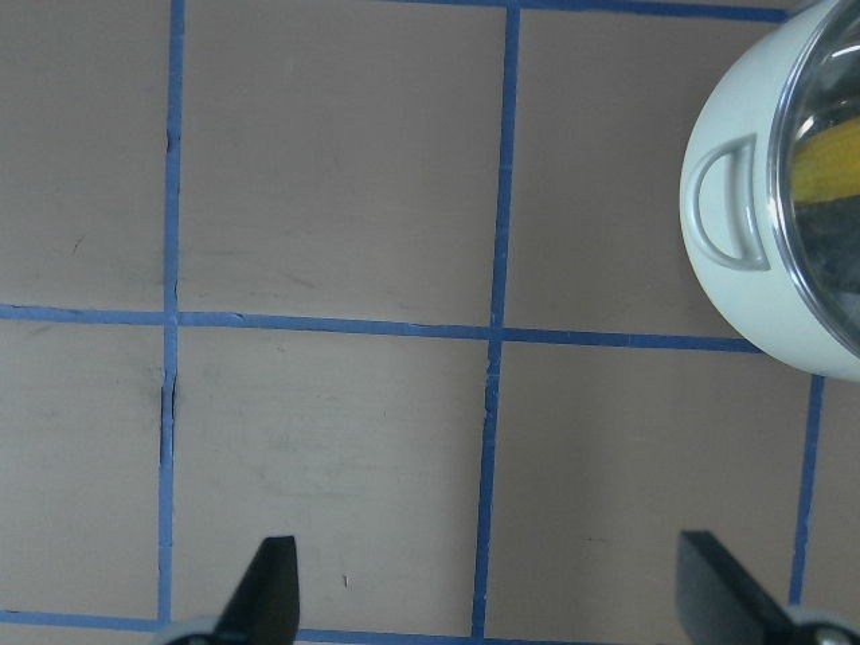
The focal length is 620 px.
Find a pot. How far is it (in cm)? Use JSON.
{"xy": [771, 160], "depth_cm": 31.6}
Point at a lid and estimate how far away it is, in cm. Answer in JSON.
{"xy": [816, 128], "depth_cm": 37.9}
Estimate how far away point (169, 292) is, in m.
0.456
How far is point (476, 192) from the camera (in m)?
0.450
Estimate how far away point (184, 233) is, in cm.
45.3
